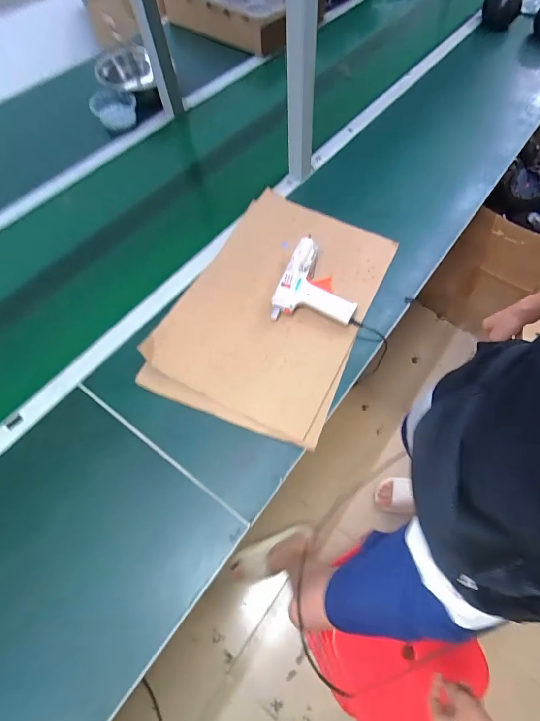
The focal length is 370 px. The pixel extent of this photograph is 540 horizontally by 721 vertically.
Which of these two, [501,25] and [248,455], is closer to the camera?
[248,455]

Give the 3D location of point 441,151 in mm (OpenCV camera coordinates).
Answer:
(568, -685, 1132)

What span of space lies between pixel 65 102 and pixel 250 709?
1.703m

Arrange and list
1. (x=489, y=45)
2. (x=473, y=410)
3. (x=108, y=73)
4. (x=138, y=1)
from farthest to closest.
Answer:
(x=489, y=45), (x=108, y=73), (x=138, y=1), (x=473, y=410)

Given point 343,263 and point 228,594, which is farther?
point 228,594

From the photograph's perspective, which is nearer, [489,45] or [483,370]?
[483,370]

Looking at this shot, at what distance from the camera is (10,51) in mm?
1479

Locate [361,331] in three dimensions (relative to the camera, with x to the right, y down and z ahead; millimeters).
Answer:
(183, -56, 693)

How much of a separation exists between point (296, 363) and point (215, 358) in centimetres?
15.0

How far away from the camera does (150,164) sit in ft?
3.532

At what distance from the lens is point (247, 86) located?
1.143 meters

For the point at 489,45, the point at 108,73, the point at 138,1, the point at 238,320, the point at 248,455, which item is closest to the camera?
the point at 248,455

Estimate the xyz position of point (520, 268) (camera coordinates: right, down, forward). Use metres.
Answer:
(0.834, -0.304, 1.115)

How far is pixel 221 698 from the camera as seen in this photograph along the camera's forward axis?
1050 mm

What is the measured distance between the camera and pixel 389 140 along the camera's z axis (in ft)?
3.660

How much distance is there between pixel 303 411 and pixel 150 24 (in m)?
0.940

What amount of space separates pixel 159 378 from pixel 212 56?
3.803 ft

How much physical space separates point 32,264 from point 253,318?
0.697 metres

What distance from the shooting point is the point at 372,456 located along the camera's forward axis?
134.2cm

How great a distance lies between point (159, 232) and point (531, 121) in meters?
1.155

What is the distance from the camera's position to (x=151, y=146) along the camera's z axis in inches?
41.34

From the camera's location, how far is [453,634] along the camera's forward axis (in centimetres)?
45.2

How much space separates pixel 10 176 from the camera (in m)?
1.062
